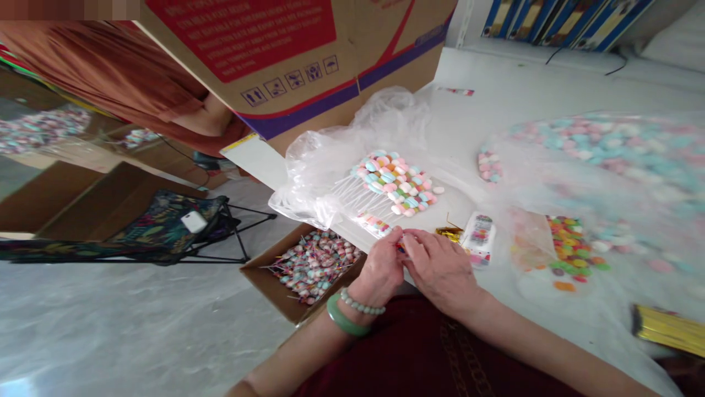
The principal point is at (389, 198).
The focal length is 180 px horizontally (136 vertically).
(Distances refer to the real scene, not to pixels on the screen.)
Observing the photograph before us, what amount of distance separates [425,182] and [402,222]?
0.128m

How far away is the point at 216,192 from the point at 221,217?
689 millimetres

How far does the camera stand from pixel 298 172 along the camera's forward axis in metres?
0.367

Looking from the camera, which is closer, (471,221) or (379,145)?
(471,221)

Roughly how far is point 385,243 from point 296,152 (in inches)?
13.06

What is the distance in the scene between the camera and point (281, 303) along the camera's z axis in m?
0.523

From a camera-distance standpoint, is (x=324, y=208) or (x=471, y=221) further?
(x=471, y=221)

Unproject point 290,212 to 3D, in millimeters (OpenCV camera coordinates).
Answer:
(-215, 40, 385)

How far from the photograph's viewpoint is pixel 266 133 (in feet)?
1.190

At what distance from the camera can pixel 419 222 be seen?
394 mm

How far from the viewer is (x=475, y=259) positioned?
0.341 metres

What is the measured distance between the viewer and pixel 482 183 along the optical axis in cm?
42.8

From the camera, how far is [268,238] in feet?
3.455

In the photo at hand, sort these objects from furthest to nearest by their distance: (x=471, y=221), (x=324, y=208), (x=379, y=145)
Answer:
(x=379, y=145)
(x=471, y=221)
(x=324, y=208)

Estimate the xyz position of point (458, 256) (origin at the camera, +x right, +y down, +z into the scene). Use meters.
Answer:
(0.098, 0.109, 0.251)

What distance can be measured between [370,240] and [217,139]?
769mm

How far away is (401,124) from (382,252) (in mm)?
450

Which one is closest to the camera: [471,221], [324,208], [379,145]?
[324,208]

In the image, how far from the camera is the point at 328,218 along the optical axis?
358 millimetres

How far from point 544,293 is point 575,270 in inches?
3.40

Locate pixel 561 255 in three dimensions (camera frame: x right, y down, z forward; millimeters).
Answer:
(322, 141, 330)

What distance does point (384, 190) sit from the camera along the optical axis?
0.374 metres
